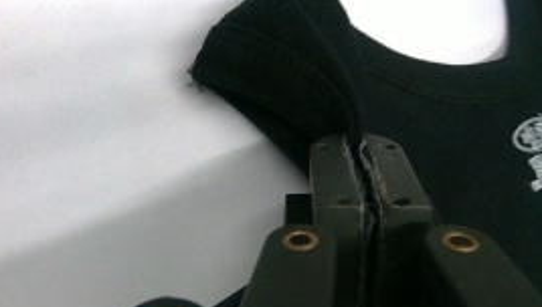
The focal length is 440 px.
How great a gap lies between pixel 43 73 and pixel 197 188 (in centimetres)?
4.7

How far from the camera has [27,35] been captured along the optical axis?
115 millimetres

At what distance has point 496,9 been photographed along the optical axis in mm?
175

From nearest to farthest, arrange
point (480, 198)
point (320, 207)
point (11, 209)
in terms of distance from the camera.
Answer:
1. point (320, 207)
2. point (11, 209)
3. point (480, 198)

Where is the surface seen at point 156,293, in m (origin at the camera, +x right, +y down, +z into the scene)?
(-0.025, 0.031, 0.100)

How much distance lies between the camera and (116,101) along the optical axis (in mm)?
114

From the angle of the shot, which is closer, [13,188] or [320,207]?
[320,207]

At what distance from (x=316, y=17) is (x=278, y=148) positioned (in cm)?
3.9

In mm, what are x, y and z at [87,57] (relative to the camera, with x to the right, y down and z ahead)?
(-47, -25, 117)

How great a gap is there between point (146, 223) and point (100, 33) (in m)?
0.05

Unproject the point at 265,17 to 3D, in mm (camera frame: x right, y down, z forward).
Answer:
(-1, -32, 103)

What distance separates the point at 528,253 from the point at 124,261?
10.6cm

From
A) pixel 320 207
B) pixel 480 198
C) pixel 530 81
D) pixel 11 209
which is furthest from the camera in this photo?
pixel 530 81

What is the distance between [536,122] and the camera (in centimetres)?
15.1

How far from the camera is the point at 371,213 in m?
0.08

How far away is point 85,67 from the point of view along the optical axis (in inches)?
4.55

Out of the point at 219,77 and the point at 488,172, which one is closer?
the point at 219,77

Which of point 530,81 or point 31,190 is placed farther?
point 530,81

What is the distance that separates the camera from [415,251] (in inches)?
3.05

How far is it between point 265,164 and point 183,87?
0.104 feet

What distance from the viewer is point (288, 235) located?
0.07 meters

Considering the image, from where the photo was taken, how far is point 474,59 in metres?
0.16

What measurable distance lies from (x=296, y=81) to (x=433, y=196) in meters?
0.05
